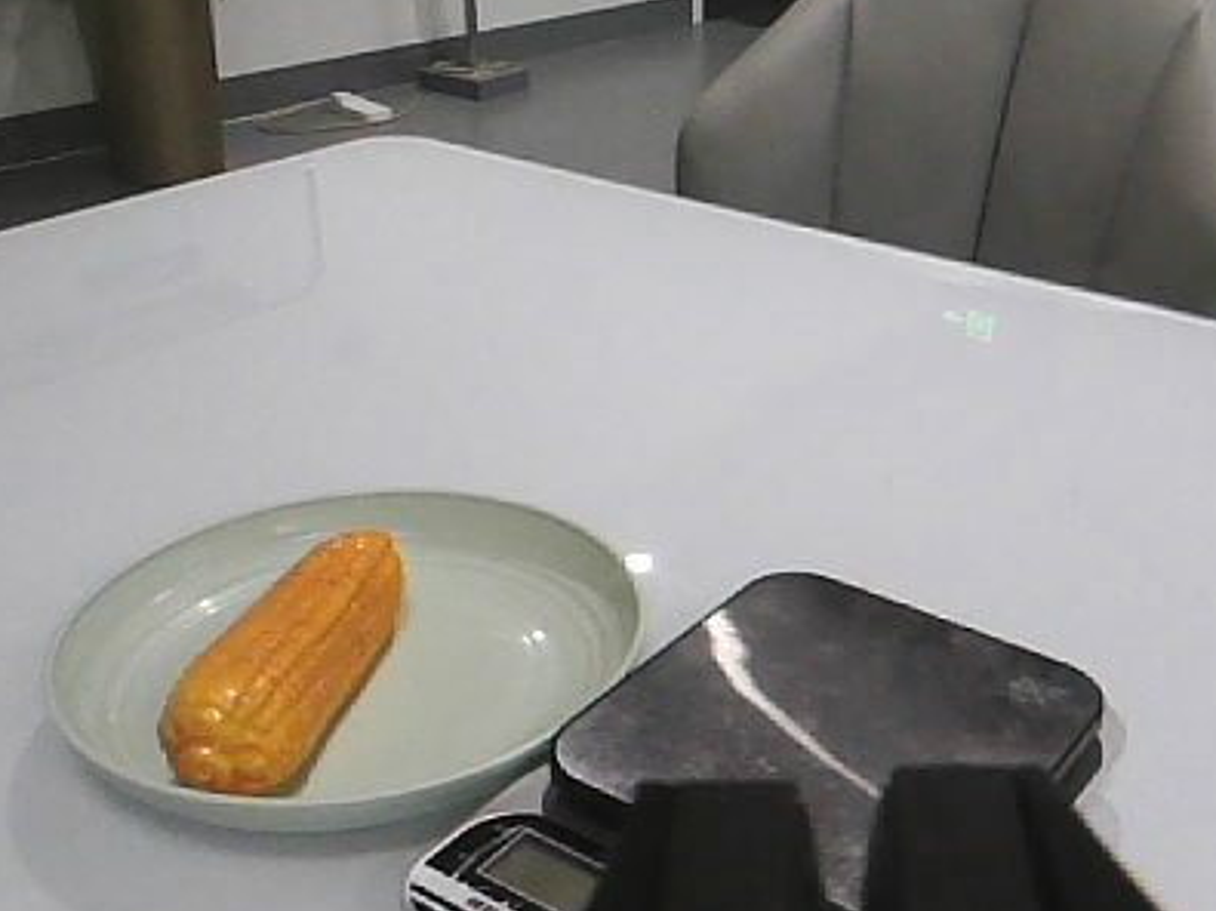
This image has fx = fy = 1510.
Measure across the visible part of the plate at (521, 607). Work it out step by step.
True size ≈ 19.1 cm
Edges: (49, 711), (638, 613)
Size in the image = √((638 - 49)² + (711 - 613)²) = 597 px
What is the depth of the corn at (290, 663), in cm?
48.9
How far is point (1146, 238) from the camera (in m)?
1.139
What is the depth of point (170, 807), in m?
0.450
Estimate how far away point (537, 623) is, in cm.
56.9
